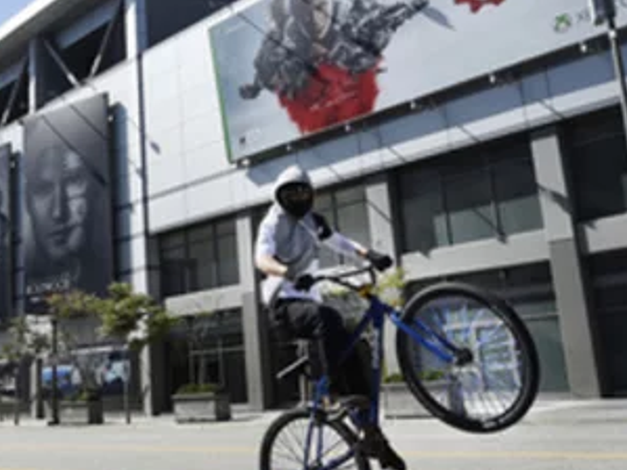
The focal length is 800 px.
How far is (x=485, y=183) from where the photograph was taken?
28.0 meters

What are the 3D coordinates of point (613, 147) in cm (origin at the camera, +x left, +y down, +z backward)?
(-860, -263, -2577)

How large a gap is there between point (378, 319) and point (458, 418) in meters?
0.79

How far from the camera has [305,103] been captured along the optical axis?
103ft

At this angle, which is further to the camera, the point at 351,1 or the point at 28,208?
the point at 28,208

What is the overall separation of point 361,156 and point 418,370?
25299 mm

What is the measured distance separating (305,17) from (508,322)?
2782cm

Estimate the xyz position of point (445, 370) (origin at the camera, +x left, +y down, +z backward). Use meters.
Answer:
(-0.80, 0.85, -5.43)

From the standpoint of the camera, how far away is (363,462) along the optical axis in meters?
4.82

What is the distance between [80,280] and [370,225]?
16.5 meters

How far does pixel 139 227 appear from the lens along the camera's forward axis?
38063 mm

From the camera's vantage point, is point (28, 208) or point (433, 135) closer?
point (433, 135)

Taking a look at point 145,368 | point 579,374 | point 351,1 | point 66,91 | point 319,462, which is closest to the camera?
point 319,462

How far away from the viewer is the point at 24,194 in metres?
42.7

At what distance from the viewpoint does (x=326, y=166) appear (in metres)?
31.2

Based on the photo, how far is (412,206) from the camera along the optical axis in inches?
1166

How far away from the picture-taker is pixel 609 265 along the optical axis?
2588cm

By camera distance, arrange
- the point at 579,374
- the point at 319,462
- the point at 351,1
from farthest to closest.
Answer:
1. the point at 351,1
2. the point at 579,374
3. the point at 319,462

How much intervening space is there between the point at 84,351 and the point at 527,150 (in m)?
23.4

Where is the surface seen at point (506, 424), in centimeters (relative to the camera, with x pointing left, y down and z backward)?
(-112, 113, -523)

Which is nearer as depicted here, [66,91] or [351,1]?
[351,1]

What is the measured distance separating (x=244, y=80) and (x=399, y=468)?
1167 inches

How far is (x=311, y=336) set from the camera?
516cm
